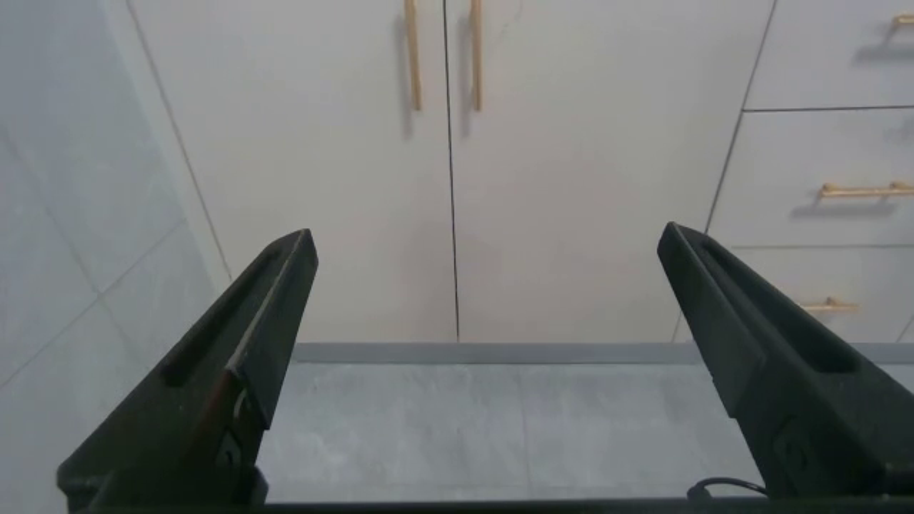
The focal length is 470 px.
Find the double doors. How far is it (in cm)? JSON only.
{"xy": [600, 170], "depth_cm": 70.3}
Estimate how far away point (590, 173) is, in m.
0.705
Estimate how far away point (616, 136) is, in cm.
67.1
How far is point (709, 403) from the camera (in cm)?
92.0
